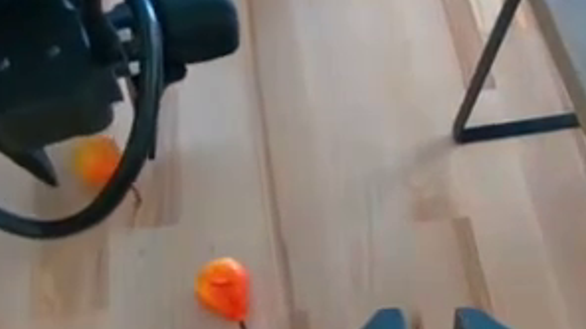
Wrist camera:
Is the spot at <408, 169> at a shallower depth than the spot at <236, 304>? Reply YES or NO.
NO

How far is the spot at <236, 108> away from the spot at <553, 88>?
about 8.8 inches

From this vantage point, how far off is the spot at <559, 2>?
about 11.5 inches

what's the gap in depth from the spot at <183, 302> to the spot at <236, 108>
about 2.7 inches

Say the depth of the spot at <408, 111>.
about 17.4 inches

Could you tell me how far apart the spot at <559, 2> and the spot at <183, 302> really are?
about 10.0 inches

